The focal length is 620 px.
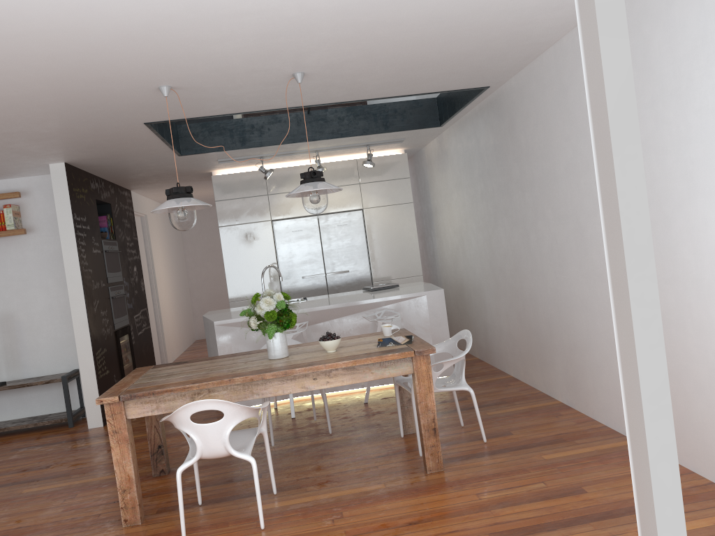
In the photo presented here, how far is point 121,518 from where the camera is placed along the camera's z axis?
342cm

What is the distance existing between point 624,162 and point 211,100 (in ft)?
10.7

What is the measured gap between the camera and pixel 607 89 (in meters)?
1.70

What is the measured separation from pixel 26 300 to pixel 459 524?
5.16 metres

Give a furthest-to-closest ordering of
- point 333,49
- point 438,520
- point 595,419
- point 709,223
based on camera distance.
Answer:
point 595,419, point 333,49, point 438,520, point 709,223

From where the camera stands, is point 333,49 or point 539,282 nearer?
point 333,49

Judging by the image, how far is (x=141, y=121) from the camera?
15.1 feet

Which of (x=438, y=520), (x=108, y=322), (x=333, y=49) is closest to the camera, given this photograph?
(x=438, y=520)

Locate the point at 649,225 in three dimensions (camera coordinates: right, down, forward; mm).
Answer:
(812, -118, 1724)

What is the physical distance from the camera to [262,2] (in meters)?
2.77

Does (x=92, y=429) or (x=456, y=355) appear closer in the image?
(x=456, y=355)

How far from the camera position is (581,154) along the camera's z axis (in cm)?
387

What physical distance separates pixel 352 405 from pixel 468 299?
206 cm

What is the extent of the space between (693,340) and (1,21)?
347 centimetres

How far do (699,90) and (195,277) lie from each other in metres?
10.3

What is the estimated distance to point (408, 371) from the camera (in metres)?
3.60

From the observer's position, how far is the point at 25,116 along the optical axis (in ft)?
13.4

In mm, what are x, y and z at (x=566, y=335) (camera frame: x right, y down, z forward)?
(1498, 483, 4436)

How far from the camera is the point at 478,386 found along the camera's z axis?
5.49 m

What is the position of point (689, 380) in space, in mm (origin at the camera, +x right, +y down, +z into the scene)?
(1661, 561, 3097)

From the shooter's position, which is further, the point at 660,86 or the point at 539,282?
the point at 539,282

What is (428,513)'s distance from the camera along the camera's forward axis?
3093 millimetres

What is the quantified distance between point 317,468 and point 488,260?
284cm
